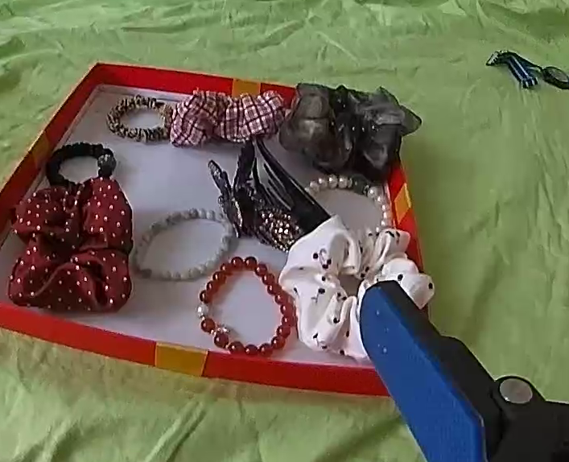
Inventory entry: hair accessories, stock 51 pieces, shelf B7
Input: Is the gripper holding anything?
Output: It isn't clearly holding anything, though its blue jaw overlaps the white item with dark dots.
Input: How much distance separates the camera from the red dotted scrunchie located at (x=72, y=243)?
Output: 26.3 cm
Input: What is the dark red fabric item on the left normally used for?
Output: tying up hair
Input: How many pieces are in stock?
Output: 51 pieces
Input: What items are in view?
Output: scrunchies, beaded bracelets, black hair clip, red-edged tray, green cloth
